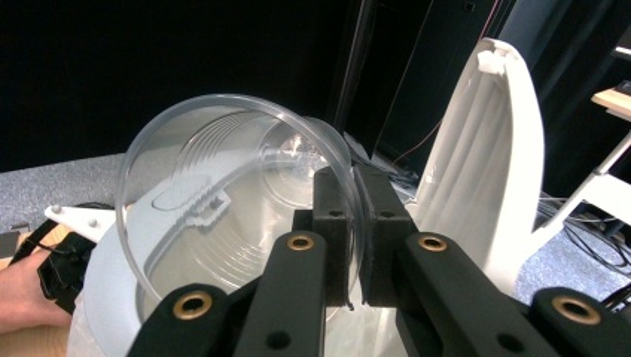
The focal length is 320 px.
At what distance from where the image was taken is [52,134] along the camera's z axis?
3.624ft

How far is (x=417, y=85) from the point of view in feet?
5.022

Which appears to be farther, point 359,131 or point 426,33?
point 359,131

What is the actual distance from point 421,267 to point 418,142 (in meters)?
1.640

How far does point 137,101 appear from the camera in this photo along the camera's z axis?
1.194 meters

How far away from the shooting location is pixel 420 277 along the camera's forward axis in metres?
0.063

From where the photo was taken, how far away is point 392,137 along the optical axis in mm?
1742

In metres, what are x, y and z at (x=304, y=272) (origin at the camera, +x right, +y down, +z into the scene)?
(-0.002, 0.018, 0.062)

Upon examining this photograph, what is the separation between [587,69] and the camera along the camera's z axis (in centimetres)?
155.3

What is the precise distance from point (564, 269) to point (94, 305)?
6.001 ft

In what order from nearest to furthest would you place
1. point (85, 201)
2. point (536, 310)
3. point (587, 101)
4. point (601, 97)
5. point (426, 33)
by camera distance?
point (536, 310) < point (601, 97) < point (85, 201) < point (426, 33) < point (587, 101)

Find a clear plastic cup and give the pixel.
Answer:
[223,216]

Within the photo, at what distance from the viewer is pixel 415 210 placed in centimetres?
22.2

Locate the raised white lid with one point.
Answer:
[482, 171]

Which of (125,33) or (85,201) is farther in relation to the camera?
(85,201)

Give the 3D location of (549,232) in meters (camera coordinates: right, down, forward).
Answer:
(1.151, 0.269, 1.573)

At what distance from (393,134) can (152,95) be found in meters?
1.156

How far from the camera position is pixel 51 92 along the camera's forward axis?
102.7 centimetres

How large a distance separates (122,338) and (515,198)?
5.89 inches
